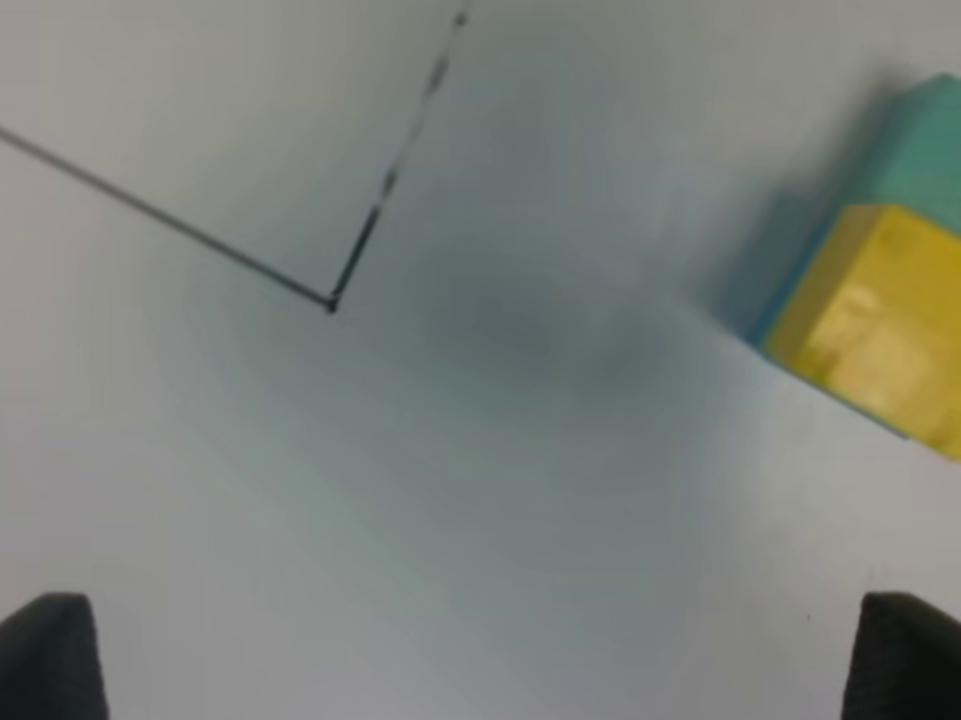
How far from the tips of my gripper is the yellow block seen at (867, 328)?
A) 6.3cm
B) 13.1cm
B) 13.1cm
